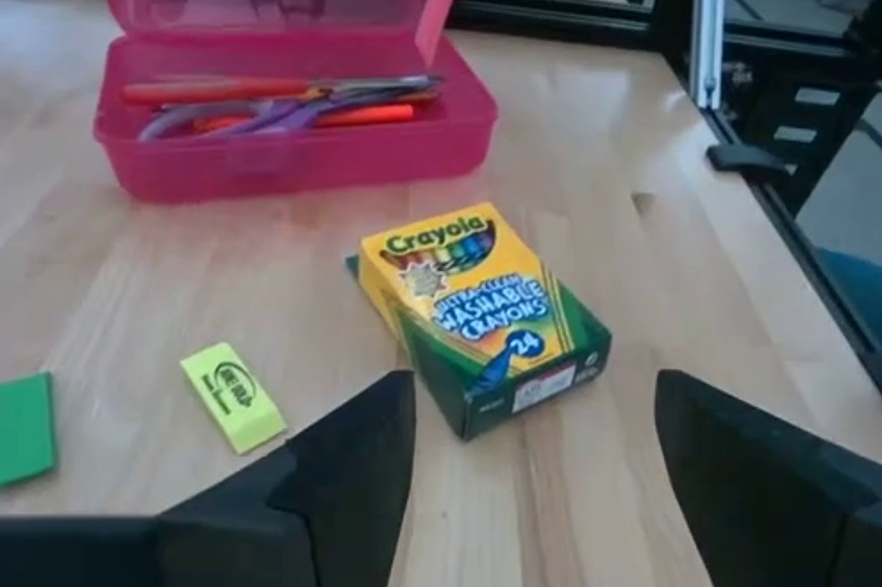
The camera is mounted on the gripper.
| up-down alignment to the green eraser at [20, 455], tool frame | down: 61 mm |
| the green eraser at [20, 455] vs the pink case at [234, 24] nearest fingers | the green eraser |
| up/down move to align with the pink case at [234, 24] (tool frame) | up: 98 mm |
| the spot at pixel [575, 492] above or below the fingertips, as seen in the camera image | below |
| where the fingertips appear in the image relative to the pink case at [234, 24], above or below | below |
